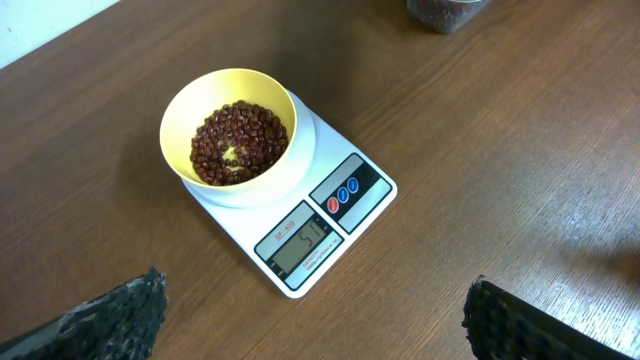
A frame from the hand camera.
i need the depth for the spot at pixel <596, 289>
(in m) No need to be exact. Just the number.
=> 0.30
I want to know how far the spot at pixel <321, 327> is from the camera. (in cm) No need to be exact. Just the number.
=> 29
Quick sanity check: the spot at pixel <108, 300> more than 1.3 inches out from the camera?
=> Yes
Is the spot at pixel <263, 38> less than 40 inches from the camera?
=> Yes
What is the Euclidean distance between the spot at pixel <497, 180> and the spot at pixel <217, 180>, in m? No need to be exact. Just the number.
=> 0.29
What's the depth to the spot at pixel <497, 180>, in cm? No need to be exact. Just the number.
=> 35
